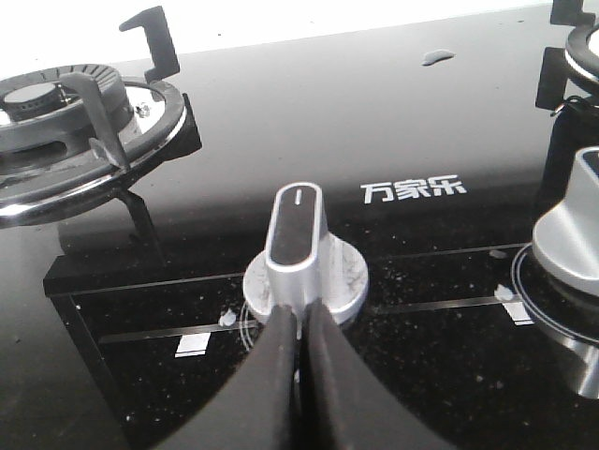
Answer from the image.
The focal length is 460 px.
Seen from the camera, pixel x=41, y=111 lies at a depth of 29.1 cm.
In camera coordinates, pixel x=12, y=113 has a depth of 29.0 cm.
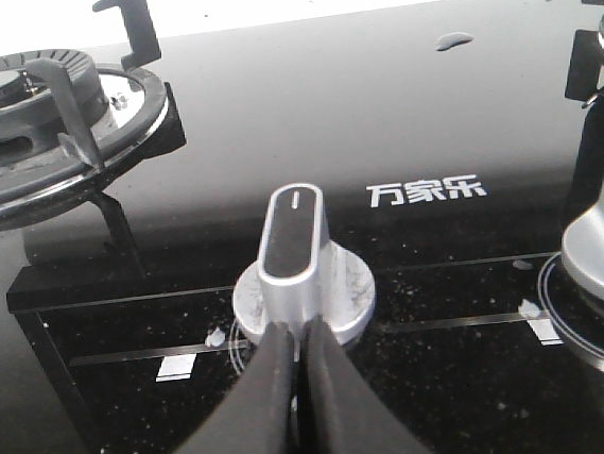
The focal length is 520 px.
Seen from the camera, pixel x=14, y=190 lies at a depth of 24.3 cm.
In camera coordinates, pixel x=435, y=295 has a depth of 16.7 cm.
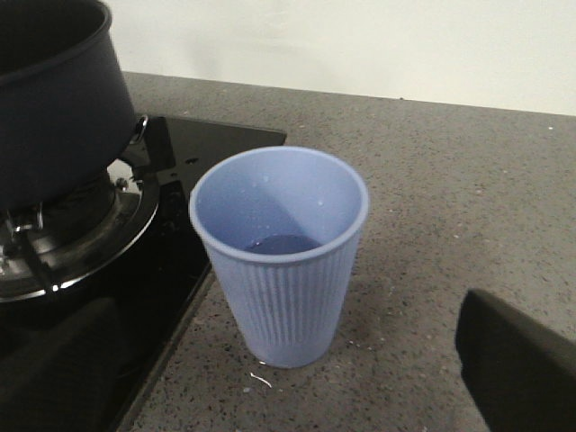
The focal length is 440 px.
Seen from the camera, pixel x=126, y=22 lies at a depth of 53.5 cm.
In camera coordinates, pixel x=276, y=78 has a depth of 52.9 cm.
